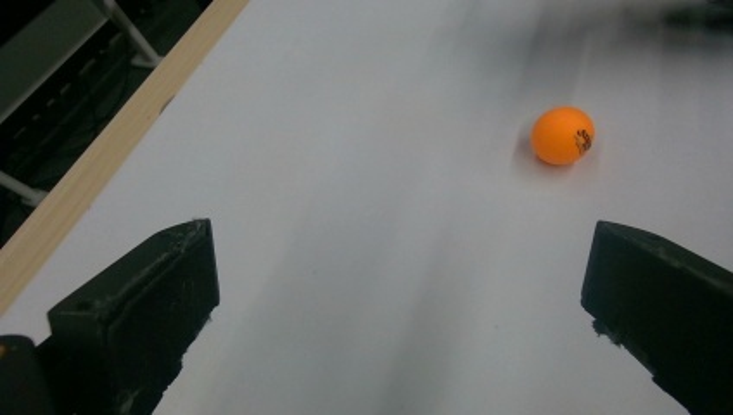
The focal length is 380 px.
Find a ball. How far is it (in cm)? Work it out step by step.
Pixel: (564, 135)
Endpoints: (541, 115), (581, 156)
Size in pixels = √((581 - 541)² + (156 - 115)²) = 57 px
Real size ≈ 3.8 cm
Distance = focal length · real size / size in pixels = 380 · 3.8 / 57 = 25.3 cm
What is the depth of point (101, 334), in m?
0.05
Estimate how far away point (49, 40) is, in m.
1.41
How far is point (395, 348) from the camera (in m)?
0.24
